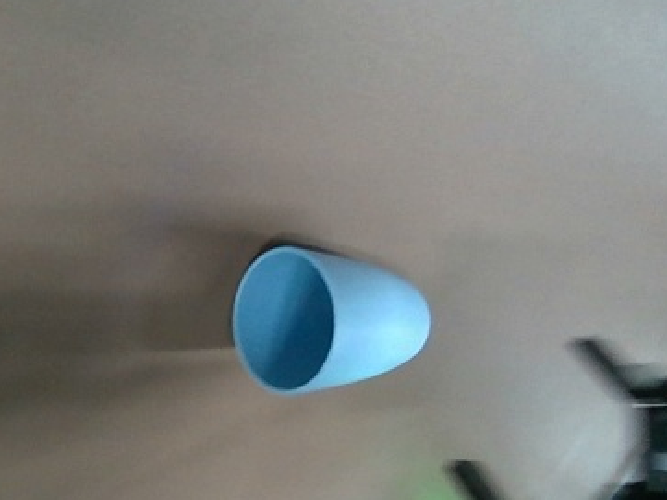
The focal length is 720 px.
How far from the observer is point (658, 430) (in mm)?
418

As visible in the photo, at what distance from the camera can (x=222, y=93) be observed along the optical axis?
1.082 feet

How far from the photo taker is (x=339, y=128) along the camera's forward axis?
0.385 meters

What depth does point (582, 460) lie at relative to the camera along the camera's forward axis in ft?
3.040

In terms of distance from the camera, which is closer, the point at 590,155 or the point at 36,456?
the point at 36,456

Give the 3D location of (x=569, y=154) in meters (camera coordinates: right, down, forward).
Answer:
(0.167, -0.068, 0.533)

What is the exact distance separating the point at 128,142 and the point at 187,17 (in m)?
0.059

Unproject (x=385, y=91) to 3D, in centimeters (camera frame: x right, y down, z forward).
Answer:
(2.7, -8.5, 39.2)

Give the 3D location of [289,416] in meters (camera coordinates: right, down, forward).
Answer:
(-0.031, 0.116, 0.496)

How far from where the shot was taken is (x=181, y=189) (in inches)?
13.51

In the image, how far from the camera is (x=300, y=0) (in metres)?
0.331

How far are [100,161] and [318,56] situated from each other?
118mm

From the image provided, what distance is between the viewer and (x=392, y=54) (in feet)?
1.254

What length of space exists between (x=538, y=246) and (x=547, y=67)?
15.9 centimetres

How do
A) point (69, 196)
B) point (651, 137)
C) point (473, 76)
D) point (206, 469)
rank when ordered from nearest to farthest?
point (69, 196)
point (473, 76)
point (206, 469)
point (651, 137)

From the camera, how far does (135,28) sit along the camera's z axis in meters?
0.289

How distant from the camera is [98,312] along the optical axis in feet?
1.149

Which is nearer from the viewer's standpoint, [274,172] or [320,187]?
[274,172]

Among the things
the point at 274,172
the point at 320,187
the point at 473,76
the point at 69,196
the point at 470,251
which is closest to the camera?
the point at 69,196

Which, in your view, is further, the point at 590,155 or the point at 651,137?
the point at 651,137

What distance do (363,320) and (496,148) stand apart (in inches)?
6.70

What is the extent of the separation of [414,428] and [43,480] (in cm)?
32.9

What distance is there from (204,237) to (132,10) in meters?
0.123
